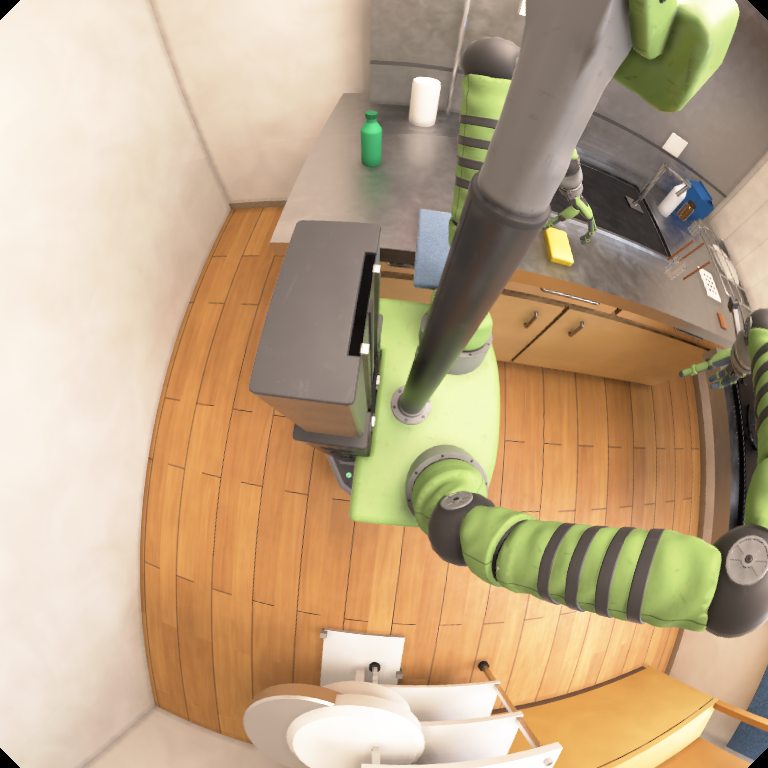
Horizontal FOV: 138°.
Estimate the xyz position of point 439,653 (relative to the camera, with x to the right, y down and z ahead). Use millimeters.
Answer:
(288, 1400, 1223)

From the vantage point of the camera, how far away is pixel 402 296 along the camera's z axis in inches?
45.22

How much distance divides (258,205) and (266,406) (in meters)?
1.505

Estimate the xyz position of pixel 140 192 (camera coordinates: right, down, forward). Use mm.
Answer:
(-1207, -949, 1050)

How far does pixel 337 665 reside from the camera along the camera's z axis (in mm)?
1170

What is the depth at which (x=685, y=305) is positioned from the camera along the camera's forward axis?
31.50 inches

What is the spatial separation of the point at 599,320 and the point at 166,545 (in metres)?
2.392

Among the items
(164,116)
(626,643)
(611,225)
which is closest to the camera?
(611,225)

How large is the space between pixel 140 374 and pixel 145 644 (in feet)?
5.603

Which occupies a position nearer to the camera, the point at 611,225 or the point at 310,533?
the point at 611,225

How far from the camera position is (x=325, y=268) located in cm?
30.8

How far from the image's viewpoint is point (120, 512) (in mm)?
1180

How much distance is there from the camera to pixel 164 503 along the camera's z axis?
1393 millimetres

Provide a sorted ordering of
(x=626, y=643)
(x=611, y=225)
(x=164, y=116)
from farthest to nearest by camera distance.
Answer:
(x=626, y=643)
(x=164, y=116)
(x=611, y=225)

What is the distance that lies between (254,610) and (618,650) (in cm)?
229.8

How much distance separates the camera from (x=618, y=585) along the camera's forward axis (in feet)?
0.626

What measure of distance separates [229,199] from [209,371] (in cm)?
132.9

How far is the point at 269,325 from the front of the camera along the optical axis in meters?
0.288

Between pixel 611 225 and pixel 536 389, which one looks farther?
pixel 536 389

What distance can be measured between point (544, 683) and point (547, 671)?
3.94 inches

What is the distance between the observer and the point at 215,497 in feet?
4.678

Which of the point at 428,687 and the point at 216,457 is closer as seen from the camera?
the point at 428,687

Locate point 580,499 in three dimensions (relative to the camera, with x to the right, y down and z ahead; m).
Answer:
(1.099, 0.646, 1.470)
